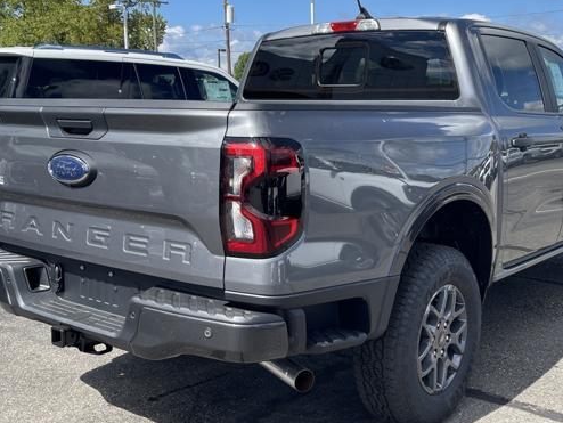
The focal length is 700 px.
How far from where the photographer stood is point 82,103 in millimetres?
2993

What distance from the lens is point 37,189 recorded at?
3155mm

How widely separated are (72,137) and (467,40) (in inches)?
86.0

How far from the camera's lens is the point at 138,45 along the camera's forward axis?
1956 inches

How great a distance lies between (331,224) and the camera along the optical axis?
2.60 metres

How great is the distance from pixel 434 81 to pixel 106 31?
42.5m

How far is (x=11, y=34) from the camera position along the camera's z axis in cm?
4659

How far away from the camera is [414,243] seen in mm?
3263

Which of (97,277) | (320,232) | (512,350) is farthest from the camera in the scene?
(512,350)

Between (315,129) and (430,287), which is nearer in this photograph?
(315,129)

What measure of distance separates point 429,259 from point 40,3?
50.6m

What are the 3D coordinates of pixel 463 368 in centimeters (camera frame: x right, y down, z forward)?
(89, 77, 342)

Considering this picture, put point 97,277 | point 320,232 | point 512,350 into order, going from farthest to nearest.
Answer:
point 512,350
point 97,277
point 320,232

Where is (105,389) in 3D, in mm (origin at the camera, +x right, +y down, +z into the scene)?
(-940, 950, 3804)

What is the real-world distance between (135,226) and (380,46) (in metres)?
2.10

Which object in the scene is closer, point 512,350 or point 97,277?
point 97,277

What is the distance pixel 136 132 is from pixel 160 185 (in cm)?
25

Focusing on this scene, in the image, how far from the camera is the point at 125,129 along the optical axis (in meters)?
2.77

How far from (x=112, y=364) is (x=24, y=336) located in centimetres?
87

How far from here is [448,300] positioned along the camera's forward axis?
3313mm

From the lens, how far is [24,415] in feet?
11.5

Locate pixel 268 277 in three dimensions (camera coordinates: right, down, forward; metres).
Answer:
(-0.05, 0.23, 2.45)
